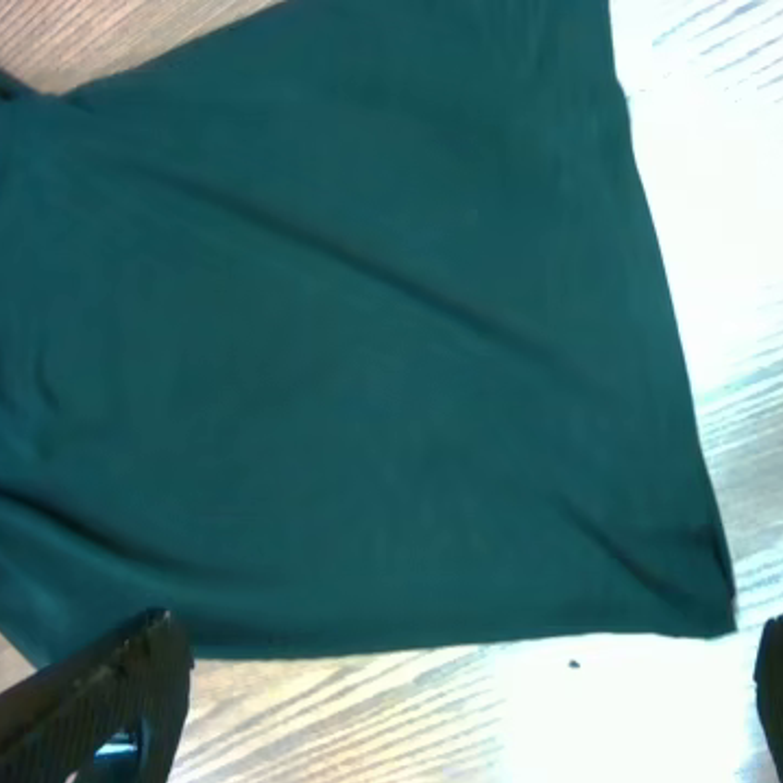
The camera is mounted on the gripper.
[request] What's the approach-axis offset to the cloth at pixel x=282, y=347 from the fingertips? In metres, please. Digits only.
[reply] 0.356
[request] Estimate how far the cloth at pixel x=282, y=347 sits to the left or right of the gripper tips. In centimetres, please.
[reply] 12.5 left
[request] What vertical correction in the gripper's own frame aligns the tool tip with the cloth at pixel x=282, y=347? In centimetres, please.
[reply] 9.5 down
